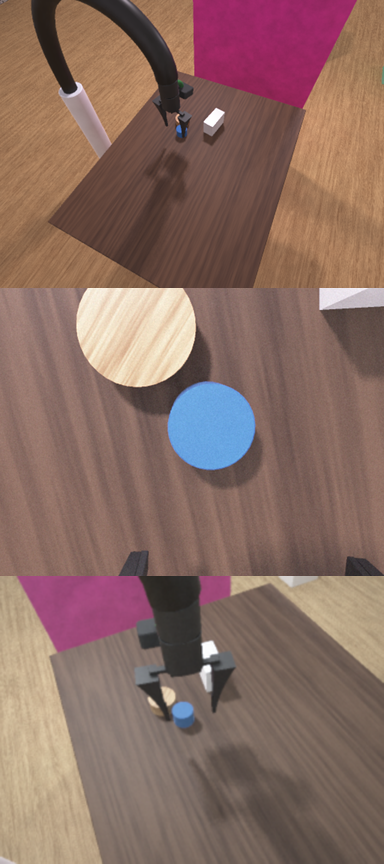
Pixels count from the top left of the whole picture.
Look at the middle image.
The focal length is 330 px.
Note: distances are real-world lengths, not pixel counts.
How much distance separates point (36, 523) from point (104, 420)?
6.5 centimetres

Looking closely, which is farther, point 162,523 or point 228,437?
point 162,523

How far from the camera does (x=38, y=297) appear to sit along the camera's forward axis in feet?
0.491

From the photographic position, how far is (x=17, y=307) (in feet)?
0.493

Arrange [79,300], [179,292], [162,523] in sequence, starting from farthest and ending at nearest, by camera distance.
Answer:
[162,523]
[79,300]
[179,292]

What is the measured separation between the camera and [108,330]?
0.428 feet

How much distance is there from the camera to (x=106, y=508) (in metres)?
0.169

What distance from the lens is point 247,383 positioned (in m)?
0.159

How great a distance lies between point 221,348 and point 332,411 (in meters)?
0.063

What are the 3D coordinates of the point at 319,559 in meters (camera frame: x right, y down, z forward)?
(0.068, 0.068, 0.177)

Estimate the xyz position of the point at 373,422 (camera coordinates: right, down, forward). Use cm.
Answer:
(9.0, -0.5, 16.4)

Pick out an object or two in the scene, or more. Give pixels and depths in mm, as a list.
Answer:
- cylinder (136,325): 130 mm

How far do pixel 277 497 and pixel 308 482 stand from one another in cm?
1.8

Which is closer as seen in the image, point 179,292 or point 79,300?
point 179,292

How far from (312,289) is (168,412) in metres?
0.089

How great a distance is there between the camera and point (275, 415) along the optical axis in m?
0.162

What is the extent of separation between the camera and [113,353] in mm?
132

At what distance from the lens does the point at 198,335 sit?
15.4 cm
